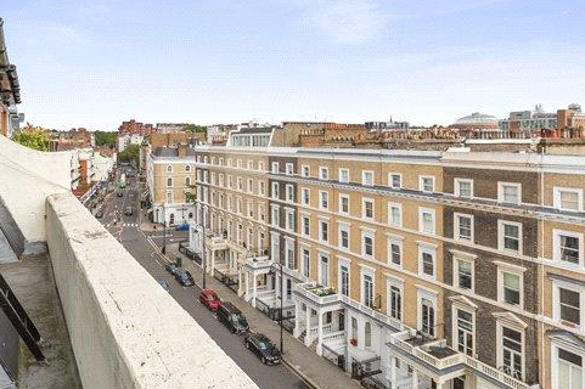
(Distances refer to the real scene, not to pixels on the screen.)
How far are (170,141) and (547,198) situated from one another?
49.6 m

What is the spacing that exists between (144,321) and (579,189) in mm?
15743

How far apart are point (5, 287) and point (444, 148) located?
20.0m

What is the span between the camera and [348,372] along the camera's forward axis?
22711mm

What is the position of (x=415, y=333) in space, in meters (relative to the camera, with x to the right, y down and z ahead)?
(4.74, 5.51, 20.48)

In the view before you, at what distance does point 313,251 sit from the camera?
26580mm

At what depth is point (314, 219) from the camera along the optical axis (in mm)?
26268

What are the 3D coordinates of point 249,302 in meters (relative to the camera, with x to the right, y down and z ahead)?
(-2.89, 6.81, 30.70)

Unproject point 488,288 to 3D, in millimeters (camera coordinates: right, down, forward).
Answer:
(6552, 3159, 17783)

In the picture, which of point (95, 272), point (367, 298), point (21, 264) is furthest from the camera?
point (367, 298)

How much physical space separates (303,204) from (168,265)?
15.0 metres

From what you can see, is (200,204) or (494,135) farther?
(200,204)

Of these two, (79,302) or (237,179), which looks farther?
(237,179)

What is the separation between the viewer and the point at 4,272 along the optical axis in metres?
5.44

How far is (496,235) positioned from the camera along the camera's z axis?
1739 centimetres

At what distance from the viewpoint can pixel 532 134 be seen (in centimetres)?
1975

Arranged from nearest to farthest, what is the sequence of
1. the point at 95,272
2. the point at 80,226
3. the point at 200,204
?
the point at 95,272, the point at 80,226, the point at 200,204

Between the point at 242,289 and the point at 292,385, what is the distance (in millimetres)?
11330

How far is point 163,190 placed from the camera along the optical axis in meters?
50.5

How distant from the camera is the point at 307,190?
1055 inches

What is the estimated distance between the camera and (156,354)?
1812 millimetres

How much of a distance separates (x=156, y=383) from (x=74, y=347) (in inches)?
80.3

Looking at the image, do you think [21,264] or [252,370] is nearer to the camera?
[21,264]
